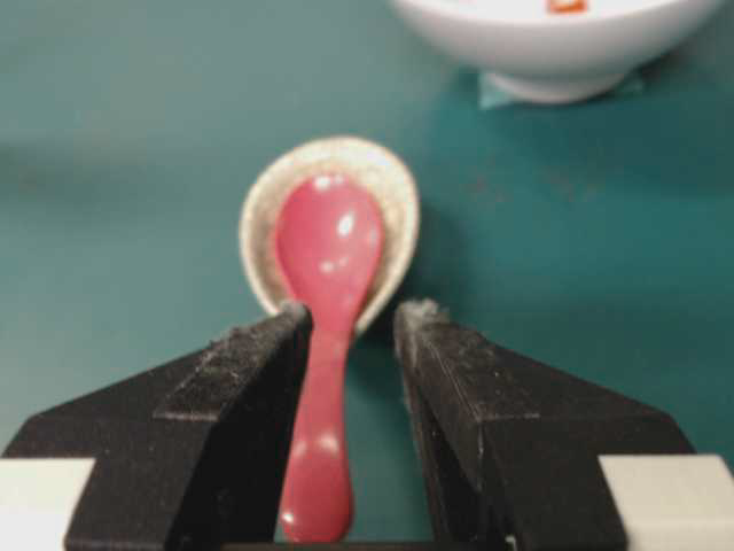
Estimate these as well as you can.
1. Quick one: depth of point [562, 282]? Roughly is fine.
26 cm.
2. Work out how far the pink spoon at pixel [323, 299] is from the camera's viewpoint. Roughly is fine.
24 cm.
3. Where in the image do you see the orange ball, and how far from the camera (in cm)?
Not found.
